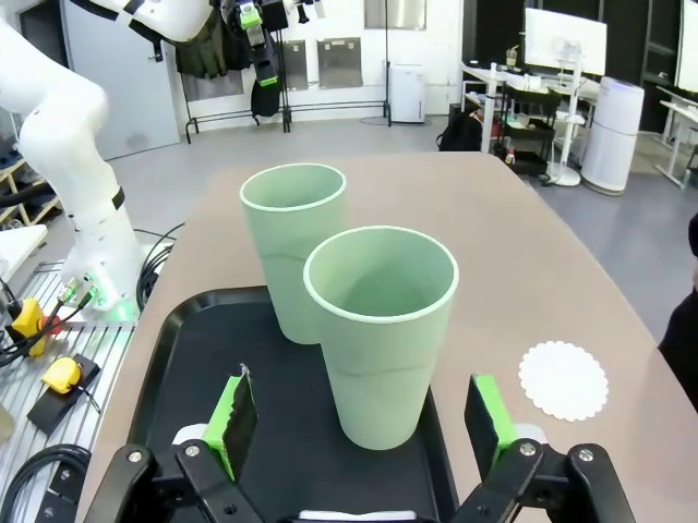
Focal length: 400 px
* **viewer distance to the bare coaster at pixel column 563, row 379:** 0.34 meters
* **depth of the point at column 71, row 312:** 0.58 meters
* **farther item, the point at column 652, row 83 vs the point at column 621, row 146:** The point at column 652, row 83
